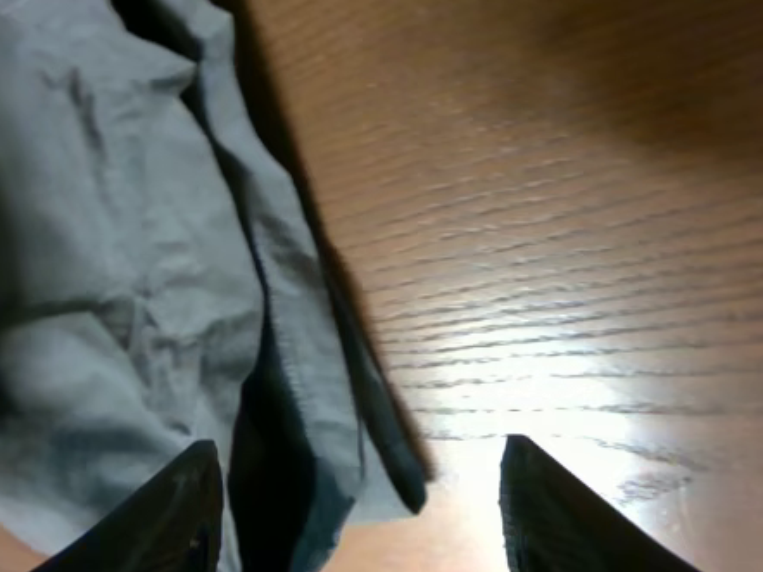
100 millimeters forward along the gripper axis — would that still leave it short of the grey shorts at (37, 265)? yes
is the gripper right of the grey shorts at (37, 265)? yes
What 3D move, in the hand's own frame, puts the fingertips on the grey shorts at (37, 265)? 148 millimeters to the left, 30 millimeters down, 162 millimeters forward
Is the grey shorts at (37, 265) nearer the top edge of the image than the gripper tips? yes
